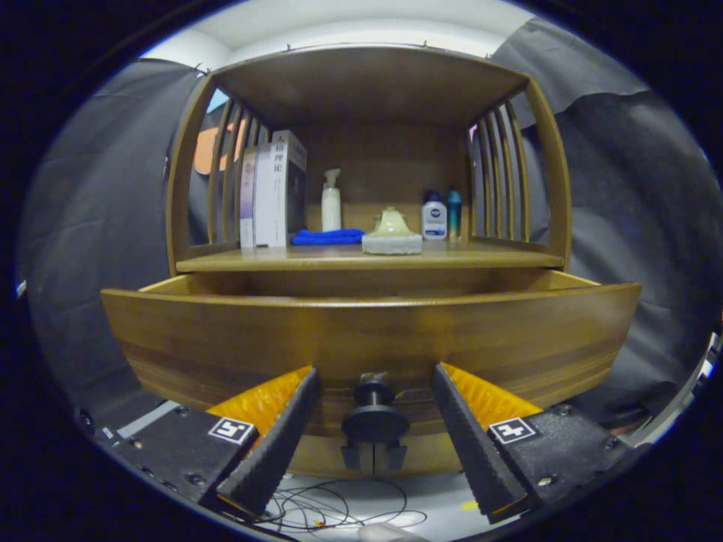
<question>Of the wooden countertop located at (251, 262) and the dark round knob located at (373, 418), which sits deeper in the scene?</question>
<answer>the wooden countertop</answer>
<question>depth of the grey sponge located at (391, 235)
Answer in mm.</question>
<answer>292 mm</answer>
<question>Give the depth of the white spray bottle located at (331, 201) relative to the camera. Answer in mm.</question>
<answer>579 mm</answer>
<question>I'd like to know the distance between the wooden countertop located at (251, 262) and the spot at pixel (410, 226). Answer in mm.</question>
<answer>467 mm</answer>
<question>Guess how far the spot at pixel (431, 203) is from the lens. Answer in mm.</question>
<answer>562 mm</answer>
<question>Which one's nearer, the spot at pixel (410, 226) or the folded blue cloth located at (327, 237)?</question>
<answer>the folded blue cloth located at (327, 237)</answer>
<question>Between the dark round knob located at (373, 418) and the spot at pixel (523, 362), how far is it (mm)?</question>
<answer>127 mm</answer>
